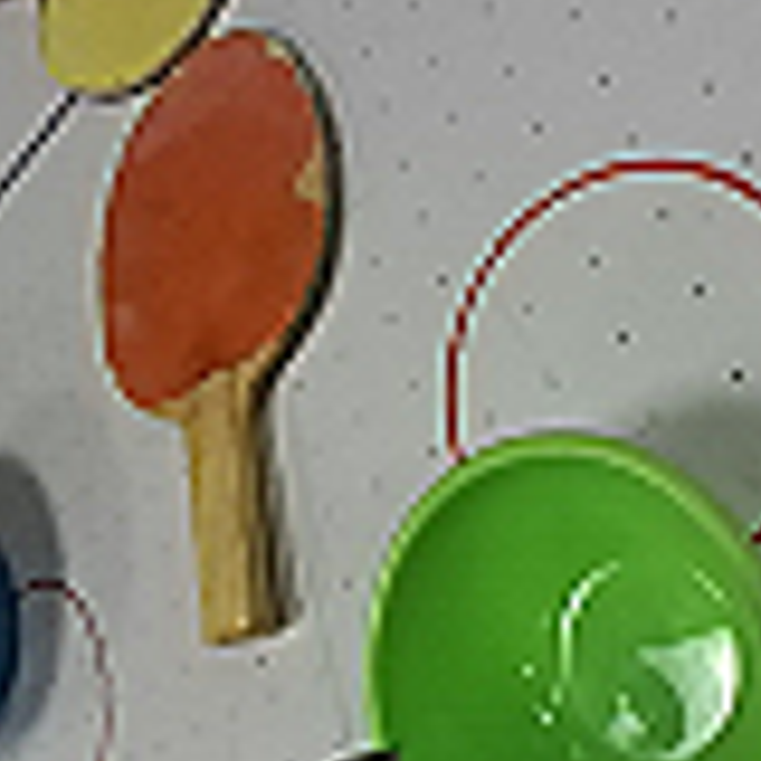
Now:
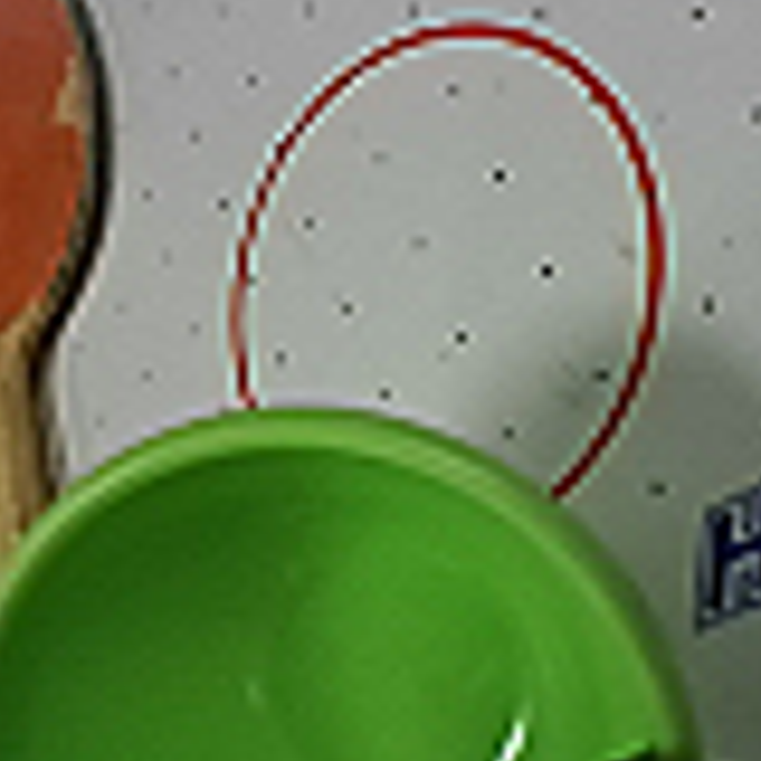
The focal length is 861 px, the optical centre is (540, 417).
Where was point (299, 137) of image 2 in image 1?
[519, 234]
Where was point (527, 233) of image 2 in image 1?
[722, 341]
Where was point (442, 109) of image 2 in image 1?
[652, 228]
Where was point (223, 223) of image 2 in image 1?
[443, 297]
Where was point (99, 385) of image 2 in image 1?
[317, 419]
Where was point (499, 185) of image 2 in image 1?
[699, 298]
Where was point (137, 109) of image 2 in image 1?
[369, 191]
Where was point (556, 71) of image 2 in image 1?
[758, 213]
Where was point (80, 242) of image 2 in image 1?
[309, 298]
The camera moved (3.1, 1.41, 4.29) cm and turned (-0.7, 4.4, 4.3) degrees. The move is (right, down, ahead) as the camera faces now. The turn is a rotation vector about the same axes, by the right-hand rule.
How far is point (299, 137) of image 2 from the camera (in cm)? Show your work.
Same point in image 1: (519, 234)
Lens distortion: small
Corrected for the turn = (519, 234) rotated by (0.7, -4.4, -4.3) degrees = (438, 227)
Parallax in x = 438 - 299 = 139 px
Pixels from centre = 438 - 540 = -102 px
Depth = (focal length · move right - pixels from centre · move ahead) / parallax = (861 · 3.1 - (-102) · 4.29) / 139 = (2669.1 - (-437.58)) / 139 = 3106.68 / 139 = 22.4 cm
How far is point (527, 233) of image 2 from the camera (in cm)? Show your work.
Same point in image 1: (722, 341)
Lens distortion: small
Corrected for the turn = (722, 341) rotated by (0.7, -4.4, -4.3) degrees = (648, 321)
Parallax in x = 648 - 527 = 121 px
Pixels from centre = 648 - 540 = 108 px
Depth = (focal length · move right - pixels from centre · move ahead) / parallax = (861 · 3.1 - 108 · 4.29) / 121 = (2669.1 - 463.32) / 121 = 2205.78 / 121 = 18.2 cm
